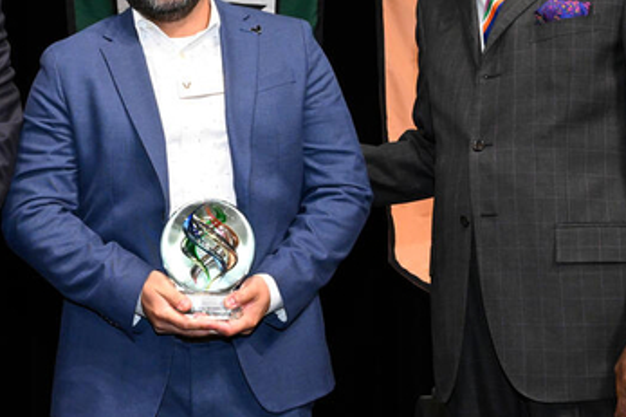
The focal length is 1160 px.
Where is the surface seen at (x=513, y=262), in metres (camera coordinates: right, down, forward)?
(0.36, 0.10, 2.14)

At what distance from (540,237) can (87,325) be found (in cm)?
82

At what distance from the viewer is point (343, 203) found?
2.18 metres

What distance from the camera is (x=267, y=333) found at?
6.85ft

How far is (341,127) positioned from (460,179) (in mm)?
245

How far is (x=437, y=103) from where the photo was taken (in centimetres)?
231

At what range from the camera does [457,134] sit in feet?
7.32

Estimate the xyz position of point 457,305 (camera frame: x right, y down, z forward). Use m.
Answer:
(0.26, 0.18, 2.19)

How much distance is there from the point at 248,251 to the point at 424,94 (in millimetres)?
690

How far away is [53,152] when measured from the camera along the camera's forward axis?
6.97 ft

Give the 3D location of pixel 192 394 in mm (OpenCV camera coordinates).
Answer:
(-213, 327, 2040)

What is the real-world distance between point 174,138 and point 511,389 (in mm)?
768

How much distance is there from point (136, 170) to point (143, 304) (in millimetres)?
269

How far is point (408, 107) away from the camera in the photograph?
419cm

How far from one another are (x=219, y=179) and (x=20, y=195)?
37 cm

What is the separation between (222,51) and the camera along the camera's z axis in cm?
219

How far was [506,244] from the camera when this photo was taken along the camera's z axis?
2.14 metres

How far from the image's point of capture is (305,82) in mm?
2219
